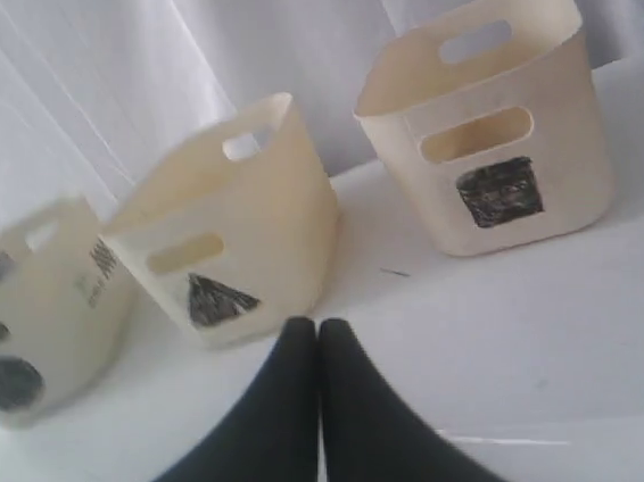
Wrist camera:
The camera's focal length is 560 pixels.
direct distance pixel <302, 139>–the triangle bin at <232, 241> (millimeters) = 165
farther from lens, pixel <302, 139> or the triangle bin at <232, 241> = pixel <302, 139>
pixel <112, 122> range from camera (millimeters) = 839
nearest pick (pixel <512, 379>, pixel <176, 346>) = pixel <512, 379>
